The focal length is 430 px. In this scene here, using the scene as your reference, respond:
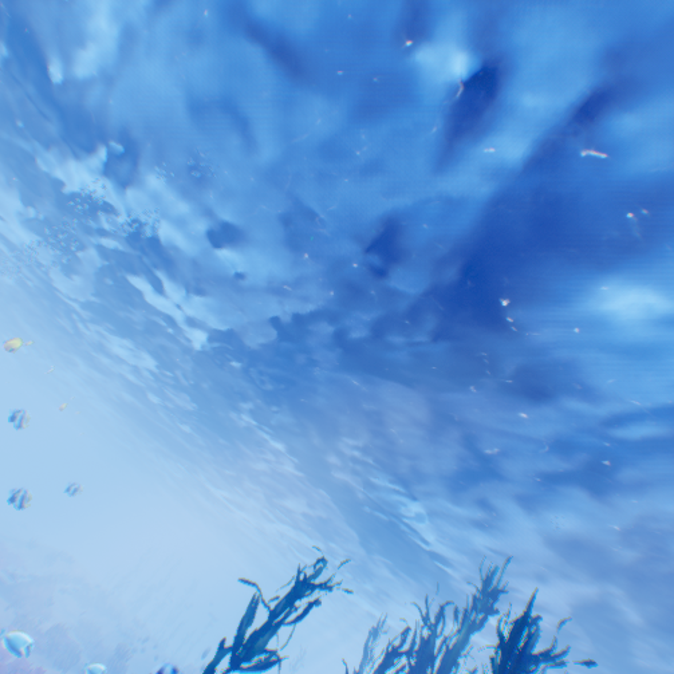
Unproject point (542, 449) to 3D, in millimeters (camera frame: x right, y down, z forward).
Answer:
(5034, 2785, 10214)

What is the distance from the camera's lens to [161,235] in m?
14.3

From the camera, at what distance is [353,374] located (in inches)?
510

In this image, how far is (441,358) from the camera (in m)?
10.3

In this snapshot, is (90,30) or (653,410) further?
(90,30)

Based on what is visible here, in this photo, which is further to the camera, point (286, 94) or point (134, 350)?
point (134, 350)

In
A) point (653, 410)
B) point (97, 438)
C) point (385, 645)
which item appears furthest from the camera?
point (97, 438)

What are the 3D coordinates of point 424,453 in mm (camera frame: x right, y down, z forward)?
(2800, 3768, 13432)

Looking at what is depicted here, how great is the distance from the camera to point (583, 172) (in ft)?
20.4

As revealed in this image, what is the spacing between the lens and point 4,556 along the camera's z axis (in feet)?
93.6

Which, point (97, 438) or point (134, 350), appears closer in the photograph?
point (134, 350)

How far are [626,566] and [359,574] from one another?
19806mm

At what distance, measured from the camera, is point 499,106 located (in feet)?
20.9

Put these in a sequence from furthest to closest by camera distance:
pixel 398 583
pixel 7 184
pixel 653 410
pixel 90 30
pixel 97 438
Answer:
1. pixel 97 438
2. pixel 398 583
3. pixel 7 184
4. pixel 90 30
5. pixel 653 410

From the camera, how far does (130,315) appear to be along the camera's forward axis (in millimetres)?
20726

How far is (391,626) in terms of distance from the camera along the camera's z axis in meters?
31.8

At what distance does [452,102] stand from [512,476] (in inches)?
370

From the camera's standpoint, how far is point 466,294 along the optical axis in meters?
8.70

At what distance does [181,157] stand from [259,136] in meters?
3.00

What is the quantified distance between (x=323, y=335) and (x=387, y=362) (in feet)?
7.03

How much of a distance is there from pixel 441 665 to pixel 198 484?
1425 inches

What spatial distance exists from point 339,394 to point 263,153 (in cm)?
764

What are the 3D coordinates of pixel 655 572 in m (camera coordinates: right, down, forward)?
(8.32, 6.17, 10.58)
